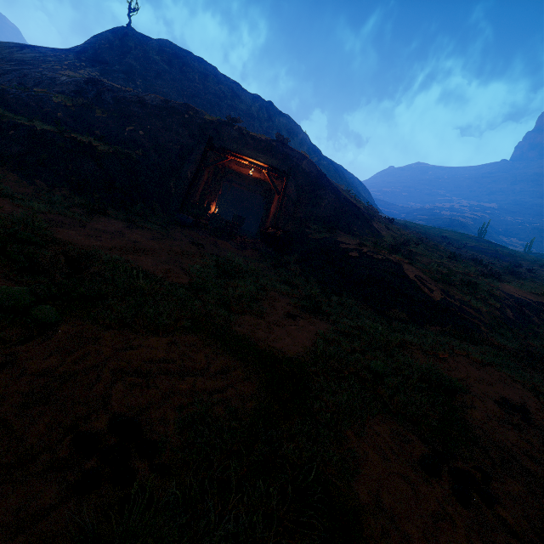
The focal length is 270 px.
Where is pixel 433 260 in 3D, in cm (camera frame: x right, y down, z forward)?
(914, -65, 1536)

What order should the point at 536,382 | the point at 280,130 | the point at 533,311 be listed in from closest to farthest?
the point at 536,382, the point at 533,311, the point at 280,130

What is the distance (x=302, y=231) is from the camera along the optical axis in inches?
654

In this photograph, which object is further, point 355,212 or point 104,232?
point 355,212

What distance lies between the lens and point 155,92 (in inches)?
1276

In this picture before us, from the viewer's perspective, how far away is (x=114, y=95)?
788 inches

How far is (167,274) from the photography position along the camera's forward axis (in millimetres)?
5734

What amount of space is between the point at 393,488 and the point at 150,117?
22896 millimetres

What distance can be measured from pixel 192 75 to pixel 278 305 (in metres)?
44.7

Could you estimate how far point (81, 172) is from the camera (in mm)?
11148

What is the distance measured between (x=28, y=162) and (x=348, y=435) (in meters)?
14.2

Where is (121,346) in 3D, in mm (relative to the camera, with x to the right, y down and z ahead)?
(-1389, 685, 2504)

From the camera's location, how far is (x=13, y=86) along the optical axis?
1888cm

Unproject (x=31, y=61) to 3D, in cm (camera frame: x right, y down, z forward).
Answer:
(-2294, -2010, 2598)

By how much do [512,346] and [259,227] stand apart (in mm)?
15747

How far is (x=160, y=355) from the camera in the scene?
2539mm

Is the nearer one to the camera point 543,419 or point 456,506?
point 456,506

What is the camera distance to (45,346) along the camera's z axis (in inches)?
85.2

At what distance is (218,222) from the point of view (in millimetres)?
21703

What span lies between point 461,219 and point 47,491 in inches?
3815

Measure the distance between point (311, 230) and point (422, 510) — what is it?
1539 cm

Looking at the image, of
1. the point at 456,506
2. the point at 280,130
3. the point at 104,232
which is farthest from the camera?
the point at 280,130

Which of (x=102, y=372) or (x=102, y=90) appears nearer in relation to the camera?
(x=102, y=372)
